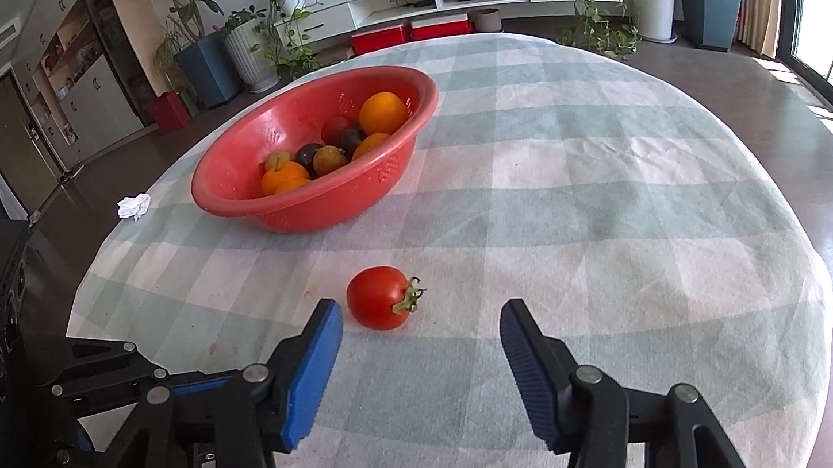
versus the red tomato @ 383,296, is the red bowl @ 288,122 farther or closer in camera depth?
A: closer
B: farther
B: farther
The white tissue stays put; if you carried the red bowl @ 288,122 there, would you move it right or left across the image?
A: right
B: left
B: left
Check this for me: is the red tomato @ 383,296 wider than 0.7 inches?
A: Yes
B: No
A: Yes
Looking at the picture, would you say the white tissue is left or right of the red tomato @ 383,296?
A: right
B: left
B: left
If the white tissue stays put, does the red tomato @ 383,296 need a nudge closer to the camera or farther from the camera to meet it?
A: farther
B: closer
A: farther
